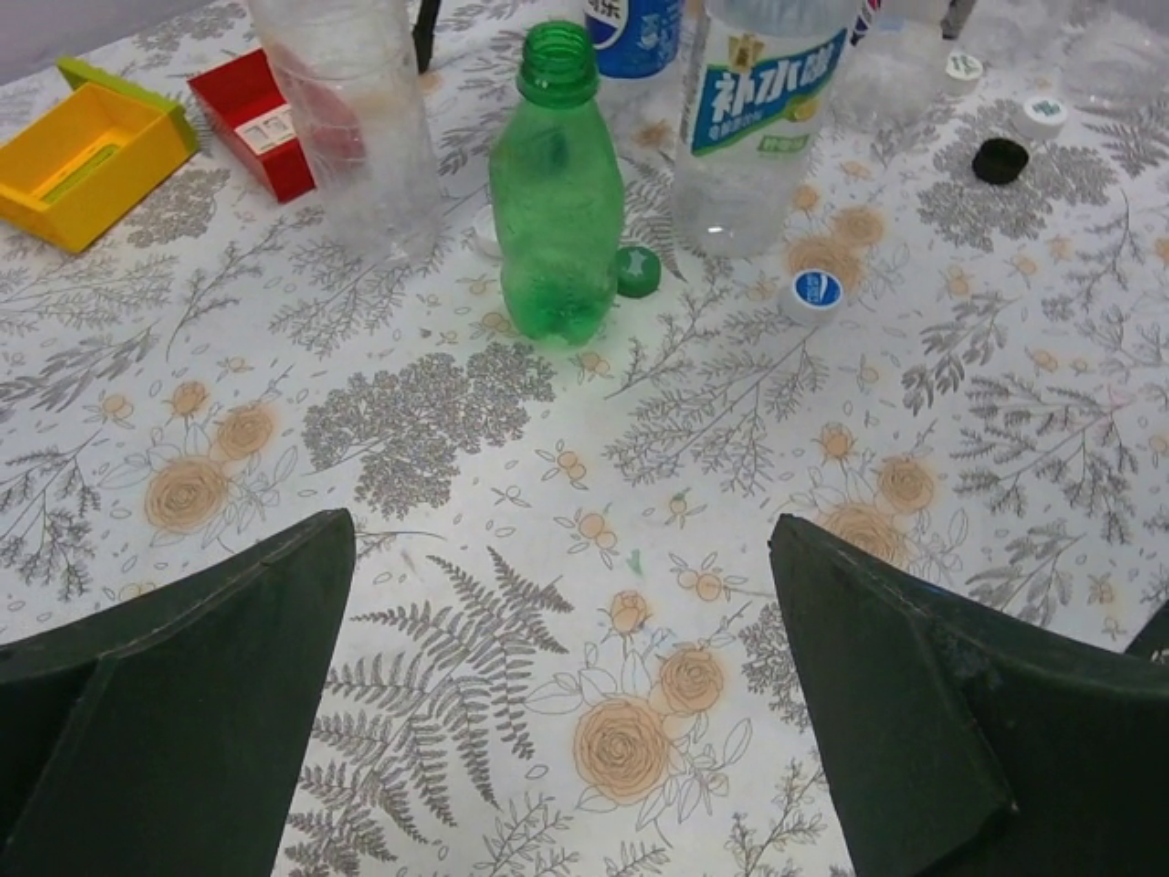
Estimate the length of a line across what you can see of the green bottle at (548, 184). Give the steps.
Actual size ~ 5.5 cm
Edge pixels: (492, 191), (619, 176)
Size in pixels = sqrt((619 - 492)**2 + (191 - 176)**2) = 128 px
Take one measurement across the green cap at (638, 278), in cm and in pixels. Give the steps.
Actual size ~ 3.1 cm
Edge pixels: (638, 245), (638, 298)
Size in pixels = 298 - 245 = 53 px
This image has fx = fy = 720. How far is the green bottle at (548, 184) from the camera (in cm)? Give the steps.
Depth = focal length * actual size / size in pixels = 720 * 5.5 / 128 = 30.9 cm
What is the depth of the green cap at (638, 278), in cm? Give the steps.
Depth = focal length * actual size / size in pixels = 720 * 3.1 / 53 = 42.1 cm
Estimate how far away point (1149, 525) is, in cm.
34.4
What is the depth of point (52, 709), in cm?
6.5
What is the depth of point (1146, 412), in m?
0.374
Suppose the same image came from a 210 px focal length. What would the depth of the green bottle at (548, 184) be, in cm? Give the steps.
Depth = focal length * actual size / size in pixels = 210 * 5.5 / 128 = 9.0 cm
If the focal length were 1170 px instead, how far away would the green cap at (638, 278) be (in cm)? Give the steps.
Depth = focal length * actual size / size in pixels = 1170 * 3.1 / 53 = 68.4 cm
